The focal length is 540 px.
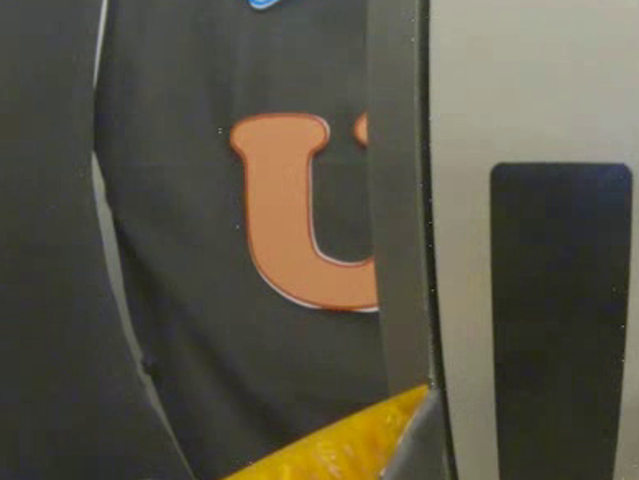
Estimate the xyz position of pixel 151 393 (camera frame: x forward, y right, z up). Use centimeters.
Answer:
(93.9, -33.6, -31.7)

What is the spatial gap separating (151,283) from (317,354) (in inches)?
12.89

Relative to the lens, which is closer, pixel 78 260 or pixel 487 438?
pixel 487 438

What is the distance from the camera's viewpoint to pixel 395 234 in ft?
0.518

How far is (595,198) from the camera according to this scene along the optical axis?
12.8cm

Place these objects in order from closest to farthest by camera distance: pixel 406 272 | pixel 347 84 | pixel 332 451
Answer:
pixel 332 451, pixel 406 272, pixel 347 84

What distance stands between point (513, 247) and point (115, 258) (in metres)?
0.866

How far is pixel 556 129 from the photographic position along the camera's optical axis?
0.425ft

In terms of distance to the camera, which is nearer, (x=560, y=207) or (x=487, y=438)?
(x=560, y=207)

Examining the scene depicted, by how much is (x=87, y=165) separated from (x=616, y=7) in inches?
33.06

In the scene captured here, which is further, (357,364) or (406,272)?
(357,364)

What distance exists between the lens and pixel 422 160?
0.490 feet

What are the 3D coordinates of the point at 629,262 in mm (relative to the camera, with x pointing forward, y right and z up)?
(128, 82, -8)

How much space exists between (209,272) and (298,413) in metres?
0.290

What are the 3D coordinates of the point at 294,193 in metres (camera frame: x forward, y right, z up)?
(0.780, -0.037, 0.075)

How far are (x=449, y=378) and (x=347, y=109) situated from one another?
0.625 meters

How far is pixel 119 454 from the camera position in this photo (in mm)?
840

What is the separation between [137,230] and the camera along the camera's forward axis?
35.29 inches

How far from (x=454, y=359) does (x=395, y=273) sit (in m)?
0.035

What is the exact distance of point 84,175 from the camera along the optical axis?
0.811 metres

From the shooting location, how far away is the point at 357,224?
749 millimetres

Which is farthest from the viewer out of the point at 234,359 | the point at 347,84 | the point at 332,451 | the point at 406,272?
the point at 234,359

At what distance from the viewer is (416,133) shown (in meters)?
0.147
